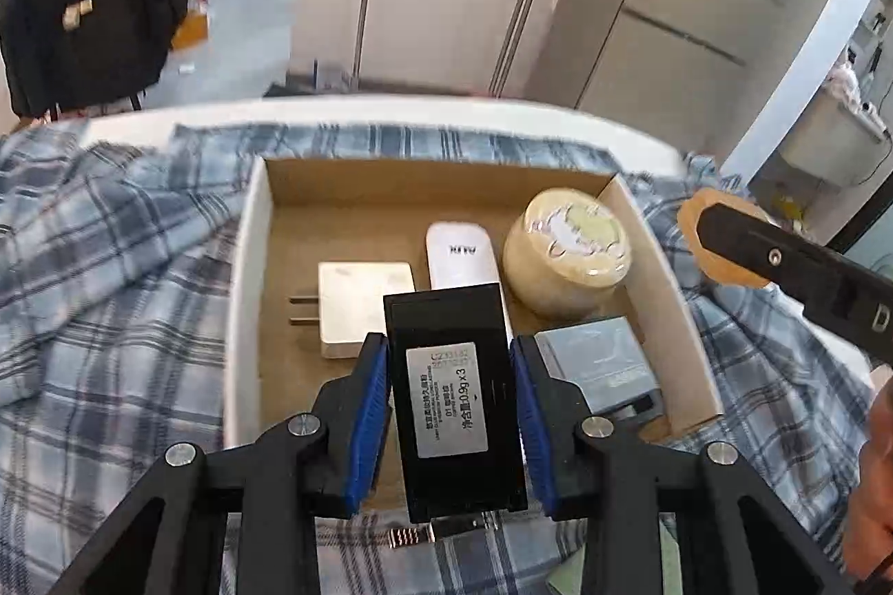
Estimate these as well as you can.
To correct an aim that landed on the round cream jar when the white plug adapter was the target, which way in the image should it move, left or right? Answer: left
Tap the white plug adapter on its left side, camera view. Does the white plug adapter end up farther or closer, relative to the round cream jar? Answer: closer
